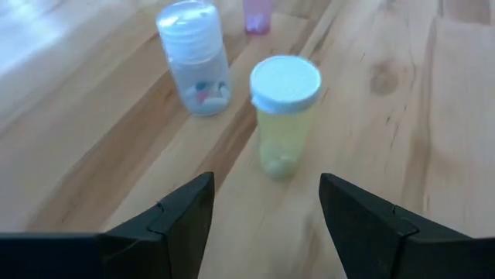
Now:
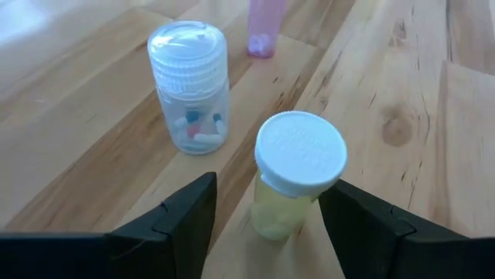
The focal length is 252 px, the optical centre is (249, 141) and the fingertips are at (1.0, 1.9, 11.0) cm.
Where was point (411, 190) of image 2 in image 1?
[395, 129]
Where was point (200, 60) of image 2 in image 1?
[200, 28]
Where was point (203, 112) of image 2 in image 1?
[209, 80]
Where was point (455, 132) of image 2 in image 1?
[440, 78]
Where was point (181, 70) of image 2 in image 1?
[186, 37]
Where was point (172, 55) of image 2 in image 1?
[178, 27]
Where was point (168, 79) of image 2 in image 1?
[176, 46]
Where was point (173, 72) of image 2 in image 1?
[180, 39]
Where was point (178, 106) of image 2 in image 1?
[186, 70]
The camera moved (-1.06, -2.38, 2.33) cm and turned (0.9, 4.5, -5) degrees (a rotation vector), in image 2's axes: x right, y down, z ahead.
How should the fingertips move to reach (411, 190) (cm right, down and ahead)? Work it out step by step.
Match in image 1: (395, 129)
Lens distortion: small
Without the rotation = (395, 129) rotated by (-0.9, -4.5, 5) degrees = (370, 145)
Shift in y = 145 − 190 = -45 px
Pixels from centre = 145 − 141 = 4 px
Depth = (focal length × move down − pixels from centre × move ahead) / shift = (252 × (-2.38) − 4 × 2.33) / (-45) = (-599.76 − 9.32) / (-45) = -609.08 / (-45) = 13.5 cm
Right of the camera = (x − centre x) × depth / focal length = (411 − 249) × 13.5 / 252 = 8.7 cm
Down from the camera = (y − centre y) × depth / focal length = (190 − 141) × 13.5 / 252 = 2.6 cm
Offset = (right, down, depth) − fingertips = (8.7, 2.6, 13.5) − (1.0, 1.9, 11.0) = (7.7, 0.7, 2.5) cm
Between the fingers? no
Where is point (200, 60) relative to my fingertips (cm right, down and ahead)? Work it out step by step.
Match in image 1: (200, 28)
Lens distortion: small
Without the rotation = (200, 28) rotated by (-0.9, -4.5, 5) degrees = (190, 26)
Shift in y = 26 − 60 = -34 px
Pixels from centre = 26 − 141 = -115 px
Depth = (focal length × move down − pixels from centre × move ahead) / shift = (252 × (-2.38) − (-115) × 2.33) / (-34) = (-599.76 − (-267.95)) / (-34) = -331.81 / (-34) = 9.8 cm
Right of the camera = (x − centre x) × depth / focal length = (200 − 249) × 9.8 / 252 = -1.9 cm
Down from the camera = (y − centre y) × depth / focal length = (60 − 141) × 9.8 / 252 = -3.2 cm
Offset = (right, down, depth) − fingertips = (-1.9, -3.2, 9.8) − (1.0, 1.9, 11.0) = (-2.9, -5.1, -1.2) cm
Between the fingers? no
